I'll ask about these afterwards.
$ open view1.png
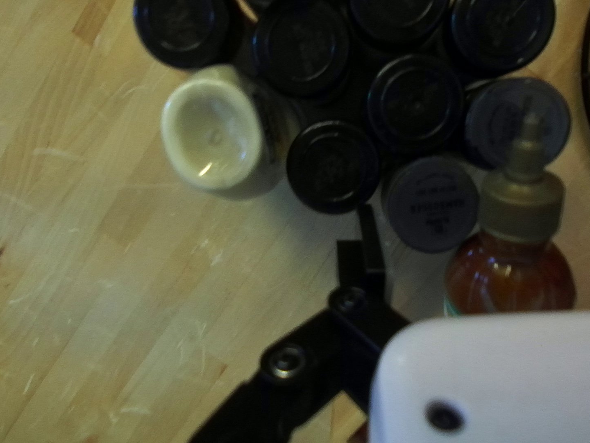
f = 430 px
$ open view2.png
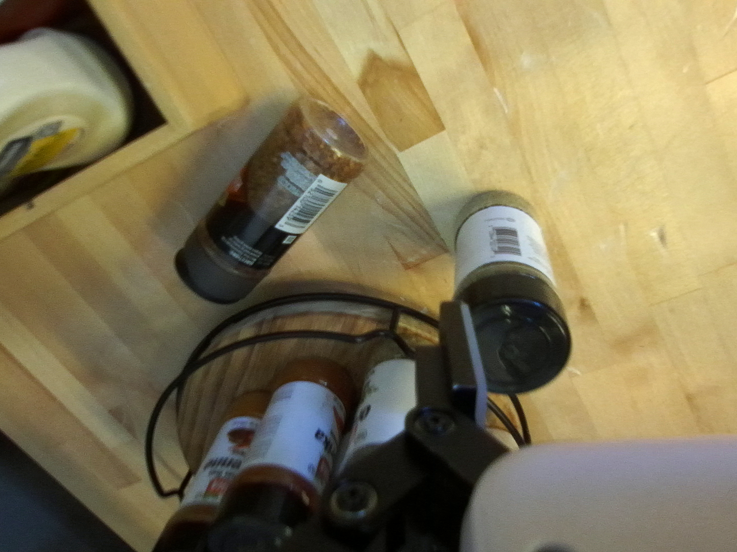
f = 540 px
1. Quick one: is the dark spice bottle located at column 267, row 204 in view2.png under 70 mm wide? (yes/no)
yes
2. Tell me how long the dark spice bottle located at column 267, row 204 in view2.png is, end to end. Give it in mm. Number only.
116
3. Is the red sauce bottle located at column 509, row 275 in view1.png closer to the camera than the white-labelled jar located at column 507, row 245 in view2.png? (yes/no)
yes
